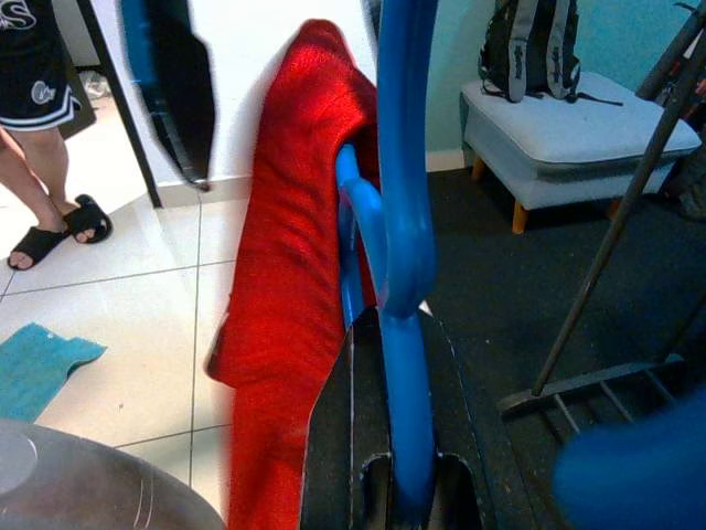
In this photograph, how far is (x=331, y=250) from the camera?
121mm

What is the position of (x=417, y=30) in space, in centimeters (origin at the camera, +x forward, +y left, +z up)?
(5.8, -0.9, 3.0)

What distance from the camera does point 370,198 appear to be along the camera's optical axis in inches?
3.46

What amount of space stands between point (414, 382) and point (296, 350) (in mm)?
69

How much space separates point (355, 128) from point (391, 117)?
64 mm

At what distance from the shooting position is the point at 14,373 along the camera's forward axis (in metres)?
0.98

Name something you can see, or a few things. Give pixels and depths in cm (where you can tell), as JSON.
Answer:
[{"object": "backpack", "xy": [535, 50]}, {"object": "garment", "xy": [292, 255], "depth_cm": 13.3}, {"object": "hanger", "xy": [404, 220]}]

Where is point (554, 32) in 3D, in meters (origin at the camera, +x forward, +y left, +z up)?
(1.152, -0.529, 0.586)

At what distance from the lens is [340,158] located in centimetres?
12.1

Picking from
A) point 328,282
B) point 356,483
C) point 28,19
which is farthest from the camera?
point 28,19

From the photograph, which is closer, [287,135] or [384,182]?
[384,182]

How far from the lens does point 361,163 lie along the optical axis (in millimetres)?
126

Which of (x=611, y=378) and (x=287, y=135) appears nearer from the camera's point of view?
(x=287, y=135)

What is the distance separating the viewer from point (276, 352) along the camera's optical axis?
0.13m

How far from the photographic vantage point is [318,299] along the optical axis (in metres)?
0.13

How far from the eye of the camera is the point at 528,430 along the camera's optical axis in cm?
84.0

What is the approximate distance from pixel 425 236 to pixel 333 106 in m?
0.08

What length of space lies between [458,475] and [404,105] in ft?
0.17
